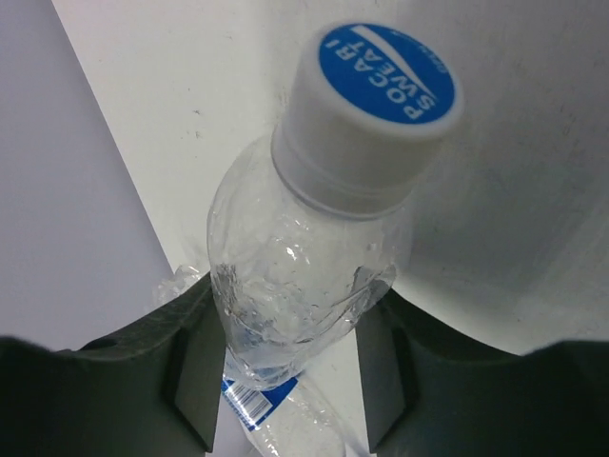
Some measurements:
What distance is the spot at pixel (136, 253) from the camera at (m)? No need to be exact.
around 0.43 metres

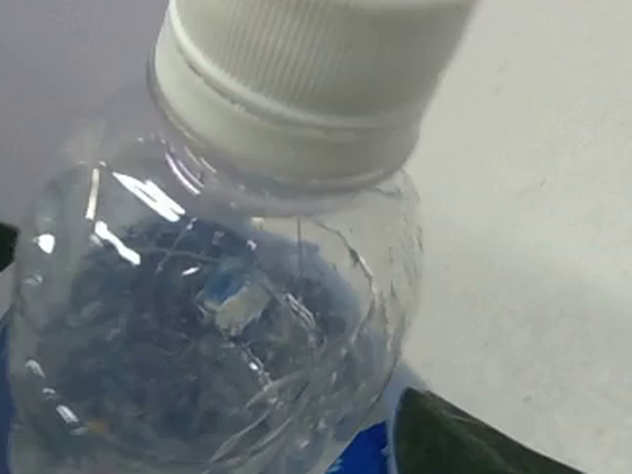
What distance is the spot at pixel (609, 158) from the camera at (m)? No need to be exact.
around 0.56 metres

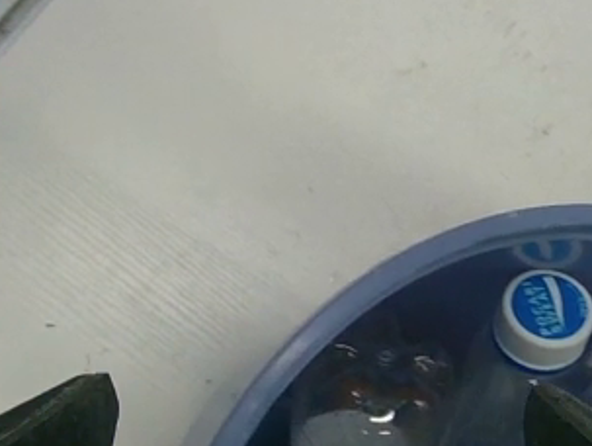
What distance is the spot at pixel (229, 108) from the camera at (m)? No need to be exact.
around 0.47 metres

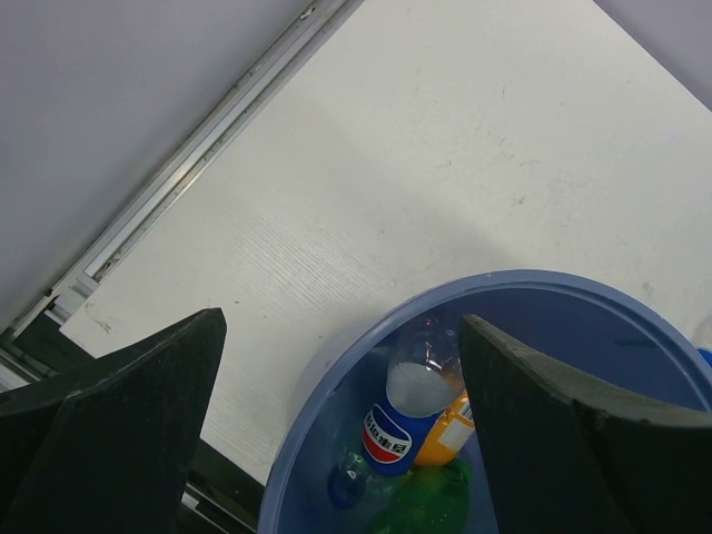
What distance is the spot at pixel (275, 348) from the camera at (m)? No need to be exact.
around 0.44 metres

